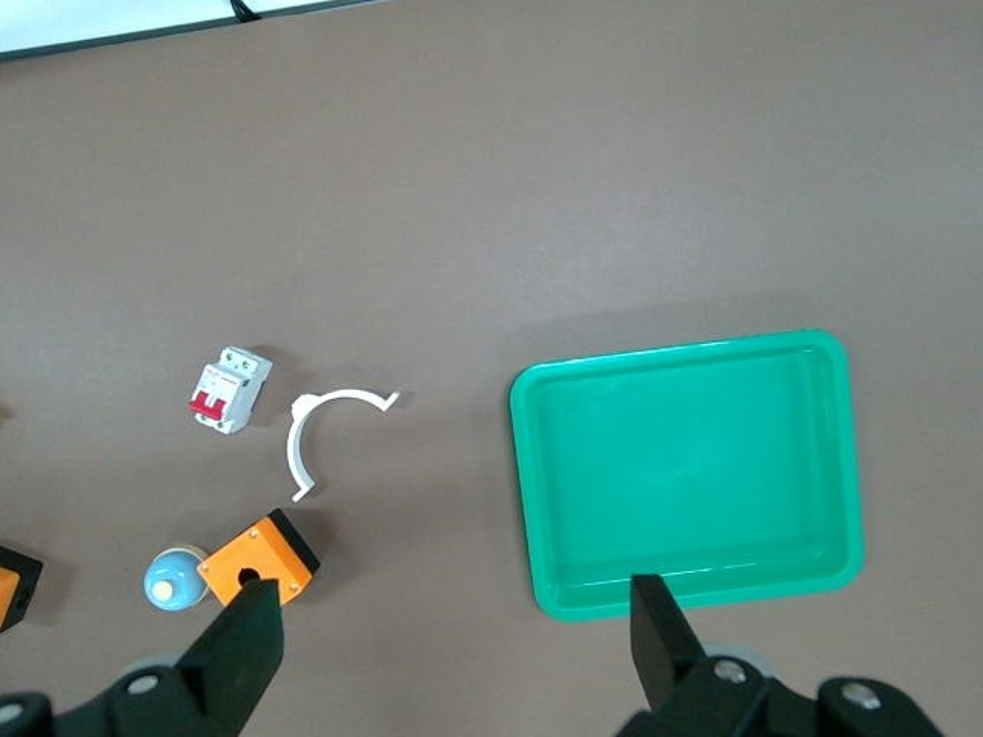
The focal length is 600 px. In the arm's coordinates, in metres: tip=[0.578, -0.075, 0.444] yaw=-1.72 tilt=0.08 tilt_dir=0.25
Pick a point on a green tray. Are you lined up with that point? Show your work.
Green tray: at (530, 461)
Going straight down, the gripper lands at: (494, 408)
Error right in the picture ≈ 0.036 m
Error up in the picture ≈ -0.051 m
Picture right, in the arm's axes = (cos(yaw), sin(yaw)) = (cos(-1.72), sin(-1.72)) = (-0.149, -0.989)
Picture up, in the arm's axes = (-sin(yaw), cos(yaw)) = (0.989, -0.149)
Move = error right · picture right + error up · picture up = 0.036 · (-0.149, -0.989) + (-0.051) · (0.989, -0.149) = (-0.056, -0.028) m
New position = tip + move = (0.578, -0.075) + (-0.056, -0.028) = (0.522, -0.103) m
Distance to move = √((-0.056)² + (-0.028)²) = 0.063 m
Lined up (within 0.02 m)? 0.063 ≥ 0.02, so no
